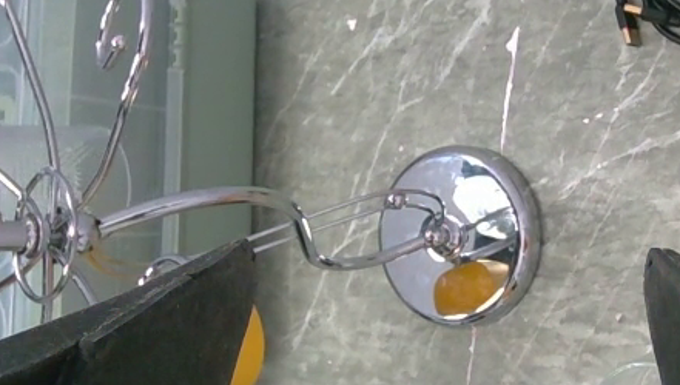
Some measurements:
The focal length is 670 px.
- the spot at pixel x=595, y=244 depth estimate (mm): 463
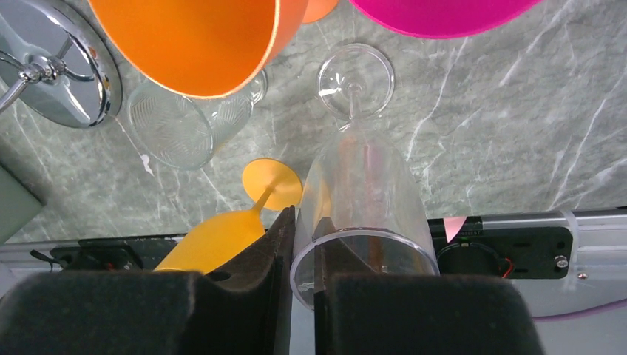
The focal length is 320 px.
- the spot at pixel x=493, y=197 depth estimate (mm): 322
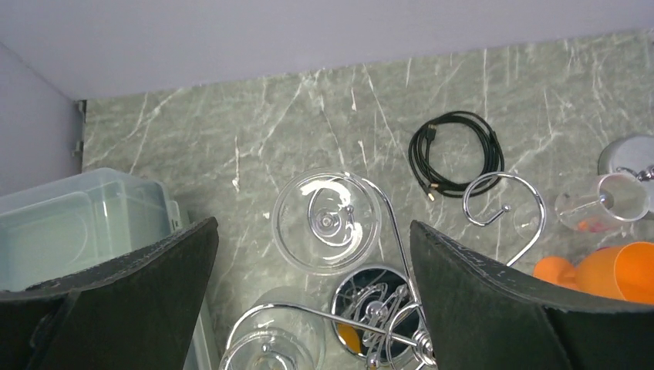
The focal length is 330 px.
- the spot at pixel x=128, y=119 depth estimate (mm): 617
